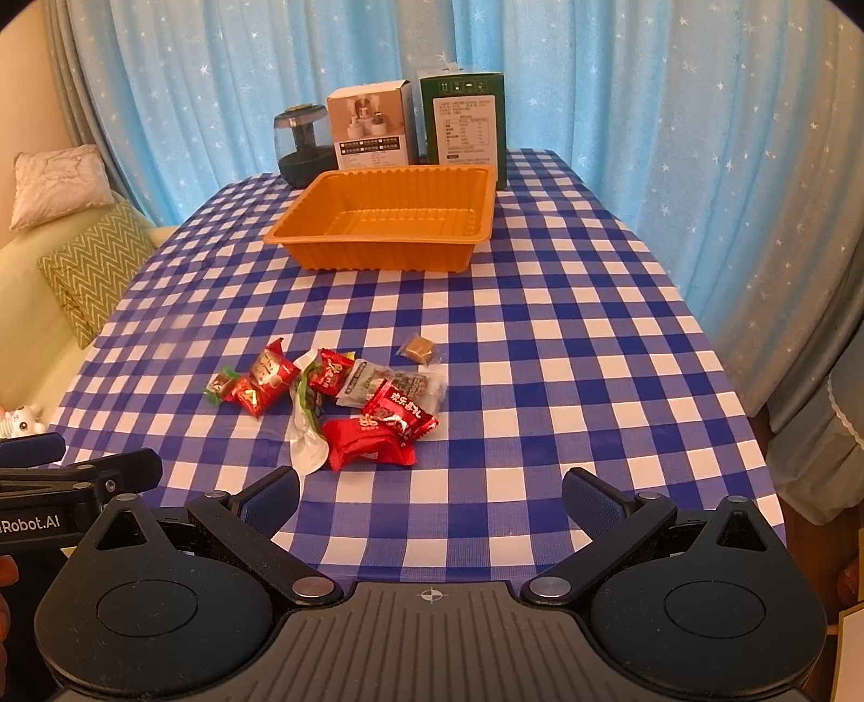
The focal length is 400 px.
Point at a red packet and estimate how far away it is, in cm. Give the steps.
Location: (388, 405)
Edges: (373, 395), (422, 434)
Size in pixels = sqrt((422 - 373)^2 + (434 - 395)^2) = 63 px
Physical size: about 5.0 cm
Depth = focal length * physical size / size in pixels = 400 * 5.0 / 63 = 31.7 cm
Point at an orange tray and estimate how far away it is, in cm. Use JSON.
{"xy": [403, 217], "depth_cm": 57.0}
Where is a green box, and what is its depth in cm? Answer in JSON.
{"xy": [463, 106], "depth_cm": 51.5}
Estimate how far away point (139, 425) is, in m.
0.349
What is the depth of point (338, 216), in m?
0.591
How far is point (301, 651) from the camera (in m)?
0.042
